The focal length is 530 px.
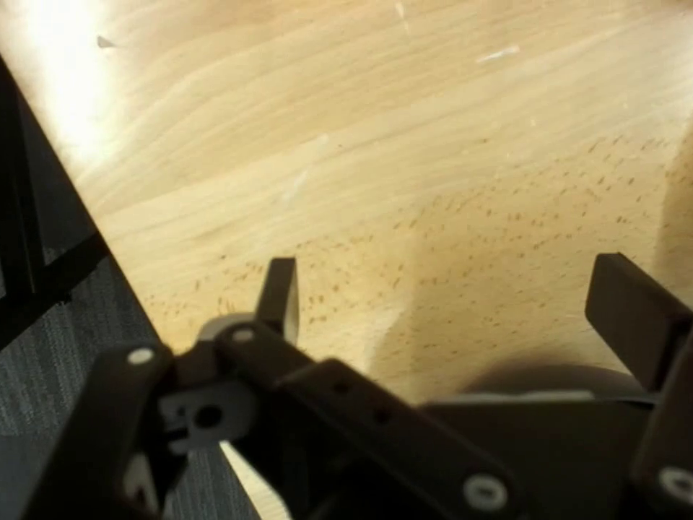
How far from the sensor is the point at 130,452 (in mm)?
80

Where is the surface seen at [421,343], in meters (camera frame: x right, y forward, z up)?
(0.038, 0.262, -0.042)

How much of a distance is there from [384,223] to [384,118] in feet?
0.154

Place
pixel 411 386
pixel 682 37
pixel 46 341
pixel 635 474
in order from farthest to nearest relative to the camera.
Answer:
pixel 46 341
pixel 411 386
pixel 682 37
pixel 635 474

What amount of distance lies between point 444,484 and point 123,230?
0.225 metres

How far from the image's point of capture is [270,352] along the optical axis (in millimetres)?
103

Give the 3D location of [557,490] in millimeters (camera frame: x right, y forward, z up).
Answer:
(30, 73, -32)

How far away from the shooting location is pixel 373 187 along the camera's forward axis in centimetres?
24.1

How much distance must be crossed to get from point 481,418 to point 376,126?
6.63 inches

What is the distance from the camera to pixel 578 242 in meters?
0.243

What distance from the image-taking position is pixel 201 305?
0.862 ft

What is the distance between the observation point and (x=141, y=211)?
25.0 centimetres

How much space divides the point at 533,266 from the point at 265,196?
130 millimetres

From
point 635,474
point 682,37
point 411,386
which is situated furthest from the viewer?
point 411,386

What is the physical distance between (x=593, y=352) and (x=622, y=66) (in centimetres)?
13.4

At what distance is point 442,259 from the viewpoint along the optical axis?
24.9 centimetres

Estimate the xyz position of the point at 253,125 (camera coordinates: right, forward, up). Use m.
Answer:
(-0.041, 0.236, 0.059)

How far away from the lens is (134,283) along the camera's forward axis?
262 mm

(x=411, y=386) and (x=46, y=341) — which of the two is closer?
(x=411, y=386)

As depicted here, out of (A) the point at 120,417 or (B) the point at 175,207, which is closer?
(A) the point at 120,417

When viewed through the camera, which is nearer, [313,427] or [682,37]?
[313,427]

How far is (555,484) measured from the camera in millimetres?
74

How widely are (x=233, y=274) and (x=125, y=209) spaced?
0.189ft
